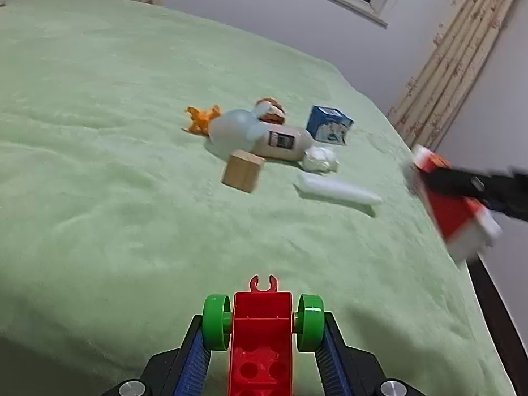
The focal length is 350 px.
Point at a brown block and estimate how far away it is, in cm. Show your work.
Position in the image: (241, 173)
Endpoints: (236, 188), (249, 153)
Span in the image = √((249 - 236)² + (188 - 153)²) = 37 px
True span ≈ 4.1 cm
Depth = focal length × true span / span in the image = 350 × 4.1 / 37 = 38.8 cm
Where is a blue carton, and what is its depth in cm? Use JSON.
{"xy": [329, 125], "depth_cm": 61.0}
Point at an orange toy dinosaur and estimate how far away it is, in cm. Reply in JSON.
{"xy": [200, 117], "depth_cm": 43.1}
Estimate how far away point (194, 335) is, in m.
0.10
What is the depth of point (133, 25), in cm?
90.8
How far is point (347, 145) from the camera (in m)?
0.65
